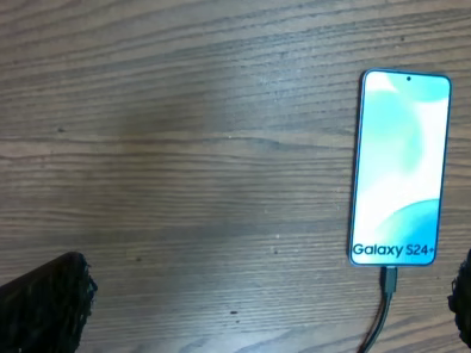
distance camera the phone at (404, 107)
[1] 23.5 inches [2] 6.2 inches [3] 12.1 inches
3
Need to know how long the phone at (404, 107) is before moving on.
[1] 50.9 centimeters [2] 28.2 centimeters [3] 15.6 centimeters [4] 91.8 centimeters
3
